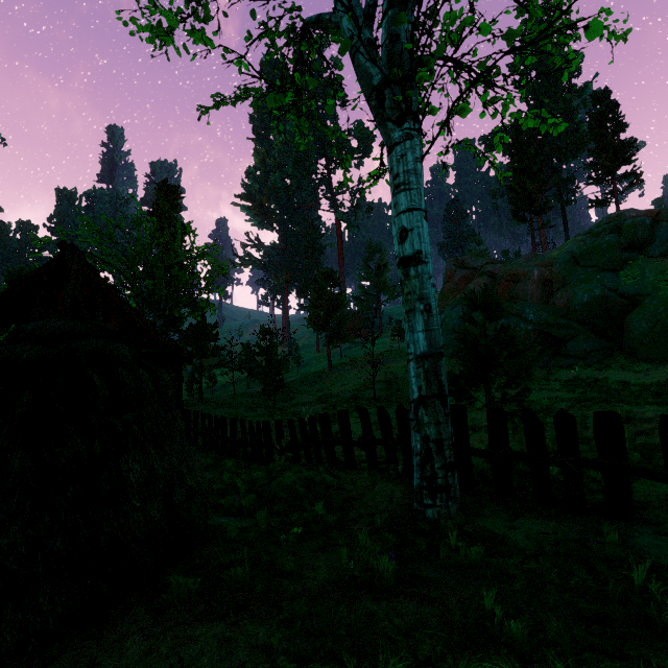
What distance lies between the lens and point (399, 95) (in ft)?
16.5

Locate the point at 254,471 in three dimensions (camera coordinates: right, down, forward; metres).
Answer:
(-1.95, 3.35, 8.14)

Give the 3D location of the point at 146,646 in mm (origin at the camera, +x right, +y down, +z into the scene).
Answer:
(-1487, 2481, 2650)

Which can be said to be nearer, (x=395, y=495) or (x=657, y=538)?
(x=657, y=538)

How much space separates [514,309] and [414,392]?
67.1ft

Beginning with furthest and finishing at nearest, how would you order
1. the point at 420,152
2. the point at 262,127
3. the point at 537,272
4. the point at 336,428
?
the point at 262,127 → the point at 537,272 → the point at 336,428 → the point at 420,152

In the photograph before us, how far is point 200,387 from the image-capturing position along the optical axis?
29.6 meters

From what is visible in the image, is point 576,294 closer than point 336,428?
No

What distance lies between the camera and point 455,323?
3191cm

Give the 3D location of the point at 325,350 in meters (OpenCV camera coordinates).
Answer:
(-1.70, 3.10, 63.97)

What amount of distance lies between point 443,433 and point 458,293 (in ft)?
118

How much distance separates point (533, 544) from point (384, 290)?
5425 centimetres

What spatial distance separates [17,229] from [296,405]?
8306 centimetres

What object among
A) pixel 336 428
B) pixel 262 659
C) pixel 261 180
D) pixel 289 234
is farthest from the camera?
pixel 261 180

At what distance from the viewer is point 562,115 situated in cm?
5197

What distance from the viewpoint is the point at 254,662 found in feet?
7.91

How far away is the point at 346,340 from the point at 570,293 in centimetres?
2072

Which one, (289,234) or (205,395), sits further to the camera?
(289,234)

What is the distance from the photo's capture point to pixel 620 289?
21.2m

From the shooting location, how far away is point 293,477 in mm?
6797

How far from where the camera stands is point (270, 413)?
18938 mm

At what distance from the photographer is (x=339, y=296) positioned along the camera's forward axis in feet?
116

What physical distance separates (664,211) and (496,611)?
37.5m
